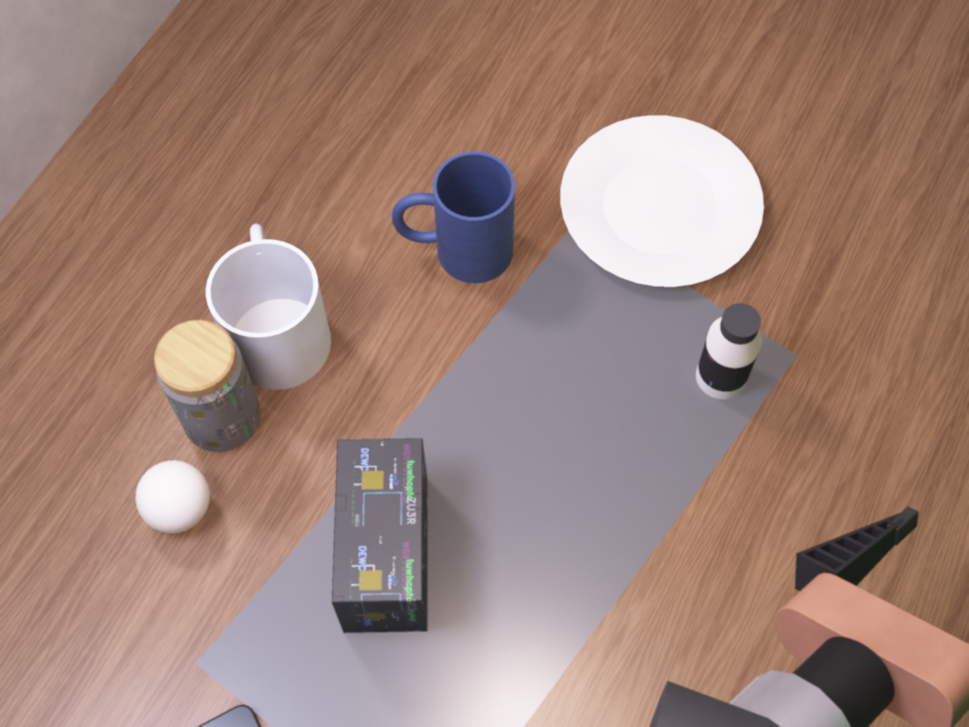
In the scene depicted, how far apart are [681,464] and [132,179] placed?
0.559 meters

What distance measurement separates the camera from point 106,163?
121.7cm

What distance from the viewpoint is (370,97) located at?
1248 millimetres

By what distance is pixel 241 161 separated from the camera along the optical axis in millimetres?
1217

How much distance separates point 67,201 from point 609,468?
54.6 centimetres

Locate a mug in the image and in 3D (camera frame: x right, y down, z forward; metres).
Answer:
(270, 303), at (-0.186, -0.052, 1.147)

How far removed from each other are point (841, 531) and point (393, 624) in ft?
1.195

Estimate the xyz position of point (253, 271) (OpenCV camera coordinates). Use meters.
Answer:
(-0.192, -0.076, 1.100)

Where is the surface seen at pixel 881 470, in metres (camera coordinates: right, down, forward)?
(0.324, 0.087, 1.080)

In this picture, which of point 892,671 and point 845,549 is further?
point 845,549

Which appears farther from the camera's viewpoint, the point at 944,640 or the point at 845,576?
the point at 845,576

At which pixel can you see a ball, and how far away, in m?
(172, 497), 1.015 m

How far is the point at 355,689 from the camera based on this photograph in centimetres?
100.4

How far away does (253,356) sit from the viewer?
1.061 m

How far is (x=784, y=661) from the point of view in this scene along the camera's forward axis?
1012 millimetres

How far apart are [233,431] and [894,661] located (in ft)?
1.752

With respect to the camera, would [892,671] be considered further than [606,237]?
No

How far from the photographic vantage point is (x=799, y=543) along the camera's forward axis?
1053mm

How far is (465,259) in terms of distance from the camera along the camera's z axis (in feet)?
3.689
